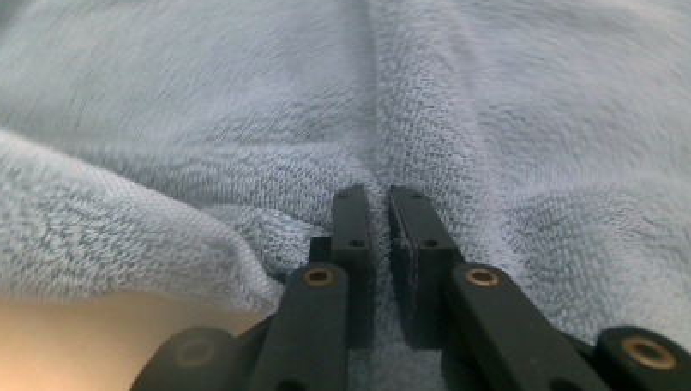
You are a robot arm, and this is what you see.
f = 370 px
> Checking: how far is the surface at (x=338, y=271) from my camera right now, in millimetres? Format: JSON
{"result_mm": 72}
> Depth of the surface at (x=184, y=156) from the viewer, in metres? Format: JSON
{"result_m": 0.127}
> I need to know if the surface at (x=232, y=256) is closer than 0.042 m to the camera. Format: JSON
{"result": false}
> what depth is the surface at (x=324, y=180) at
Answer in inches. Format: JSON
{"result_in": 4.3}
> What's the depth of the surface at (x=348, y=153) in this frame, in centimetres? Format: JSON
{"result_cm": 12.1}
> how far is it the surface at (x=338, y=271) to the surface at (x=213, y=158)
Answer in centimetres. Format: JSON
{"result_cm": 7.1}
